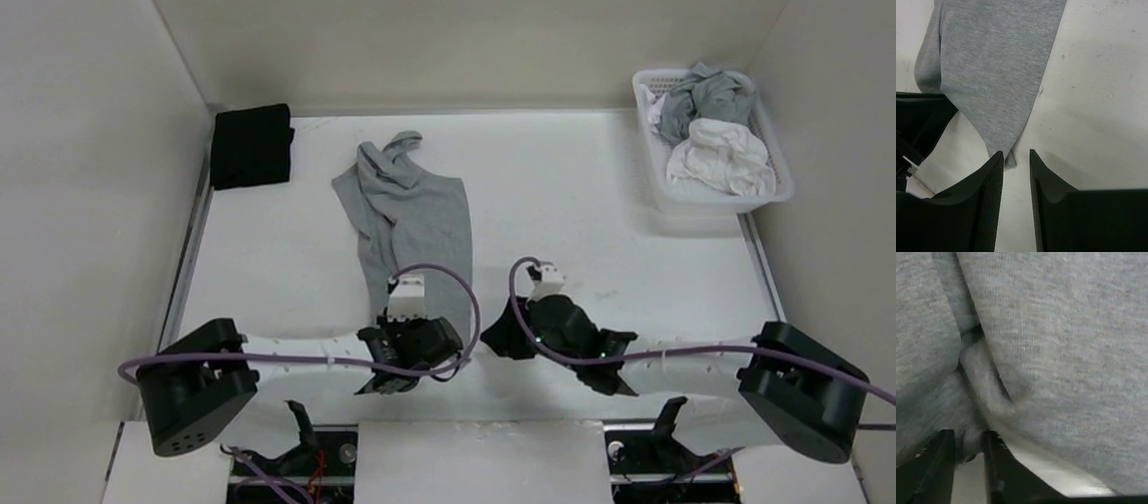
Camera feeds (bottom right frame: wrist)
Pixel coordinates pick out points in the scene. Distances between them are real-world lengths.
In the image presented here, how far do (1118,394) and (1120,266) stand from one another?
5.4cm

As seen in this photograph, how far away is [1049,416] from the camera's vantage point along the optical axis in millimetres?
122

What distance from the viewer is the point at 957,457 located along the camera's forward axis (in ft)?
0.461

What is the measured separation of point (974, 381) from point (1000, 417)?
17mm

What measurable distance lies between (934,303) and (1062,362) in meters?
0.048

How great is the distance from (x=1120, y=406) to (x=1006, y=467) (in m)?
0.059

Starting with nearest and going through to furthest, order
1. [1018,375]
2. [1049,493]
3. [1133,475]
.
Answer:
[1049,493] < [1018,375] < [1133,475]

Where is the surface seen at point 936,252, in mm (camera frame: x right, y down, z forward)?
(-30, -44, 126)

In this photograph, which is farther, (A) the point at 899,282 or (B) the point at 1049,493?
(A) the point at 899,282

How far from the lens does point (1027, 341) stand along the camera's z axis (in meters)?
0.118

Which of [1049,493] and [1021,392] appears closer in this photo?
[1049,493]

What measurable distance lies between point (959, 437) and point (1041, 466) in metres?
0.040

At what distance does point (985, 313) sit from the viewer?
11.6cm

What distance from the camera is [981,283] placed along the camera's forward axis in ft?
0.384

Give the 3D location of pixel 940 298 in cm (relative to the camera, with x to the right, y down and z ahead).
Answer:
(-2.8, -2.7, 12.0)

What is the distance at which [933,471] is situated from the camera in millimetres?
98

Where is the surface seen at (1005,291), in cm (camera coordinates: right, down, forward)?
(-0.6, -2.8, 11.9)

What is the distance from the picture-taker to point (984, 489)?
0.500ft

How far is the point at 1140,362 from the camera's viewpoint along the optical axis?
147 mm

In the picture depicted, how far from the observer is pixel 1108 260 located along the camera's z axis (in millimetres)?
152

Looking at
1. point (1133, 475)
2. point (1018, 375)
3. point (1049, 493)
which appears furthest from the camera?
point (1133, 475)

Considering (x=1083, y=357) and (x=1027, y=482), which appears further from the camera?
(x=1083, y=357)
